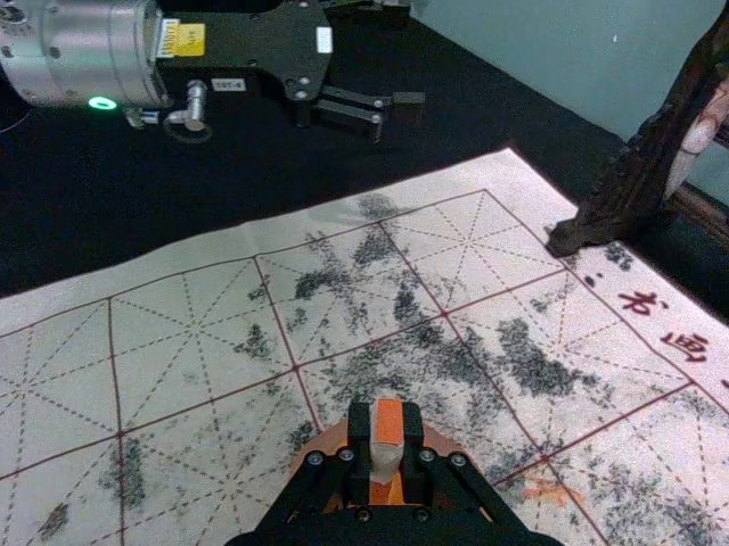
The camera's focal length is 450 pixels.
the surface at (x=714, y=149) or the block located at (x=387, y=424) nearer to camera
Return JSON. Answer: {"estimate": "block located at (x=387, y=424)"}
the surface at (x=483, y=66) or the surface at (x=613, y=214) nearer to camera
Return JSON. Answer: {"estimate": "surface at (x=613, y=214)"}
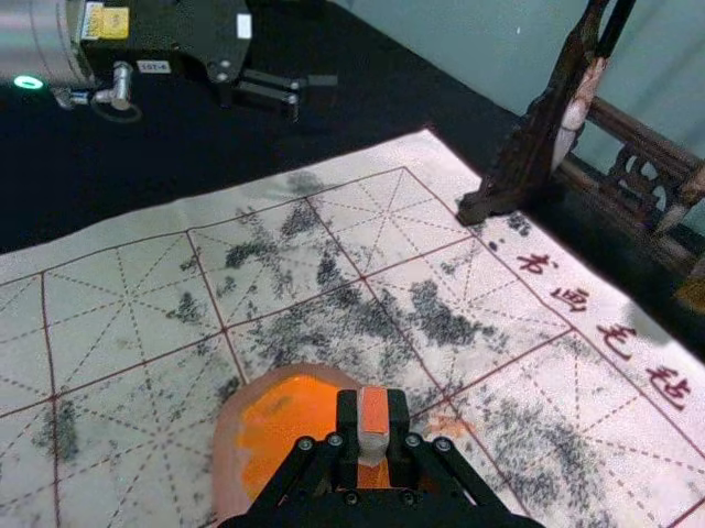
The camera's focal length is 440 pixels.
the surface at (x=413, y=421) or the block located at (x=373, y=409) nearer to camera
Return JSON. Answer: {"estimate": "block located at (x=373, y=409)"}
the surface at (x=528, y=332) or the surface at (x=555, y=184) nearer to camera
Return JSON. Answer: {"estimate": "surface at (x=528, y=332)"}
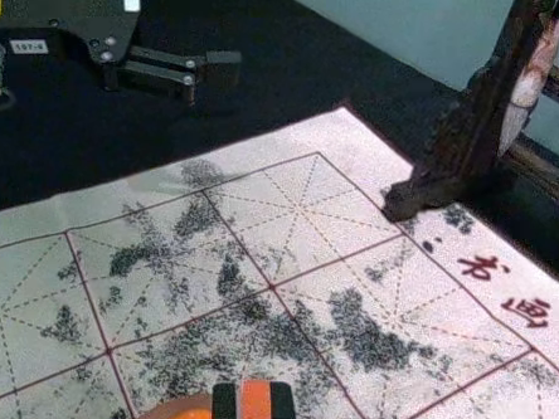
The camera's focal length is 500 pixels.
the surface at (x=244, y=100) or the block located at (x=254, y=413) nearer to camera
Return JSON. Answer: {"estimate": "block located at (x=254, y=413)"}
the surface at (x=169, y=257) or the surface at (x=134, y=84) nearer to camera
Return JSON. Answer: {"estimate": "surface at (x=134, y=84)"}
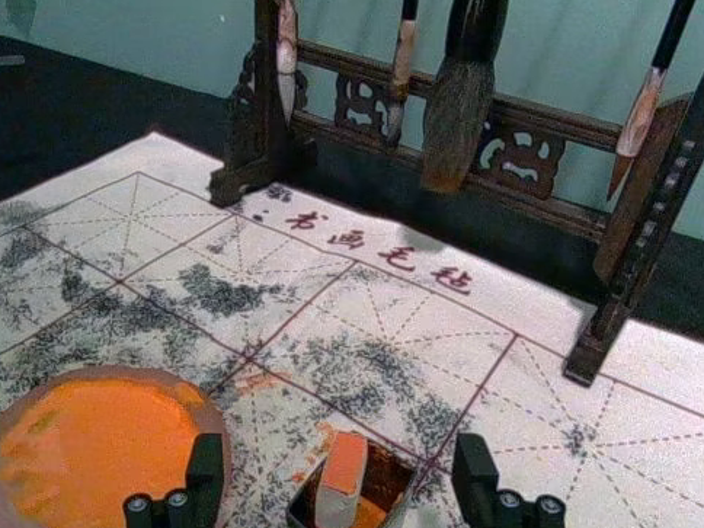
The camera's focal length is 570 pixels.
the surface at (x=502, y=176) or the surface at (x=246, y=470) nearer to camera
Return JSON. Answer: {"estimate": "surface at (x=246, y=470)"}
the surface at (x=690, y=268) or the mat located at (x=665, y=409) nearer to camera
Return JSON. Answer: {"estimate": "mat located at (x=665, y=409)"}
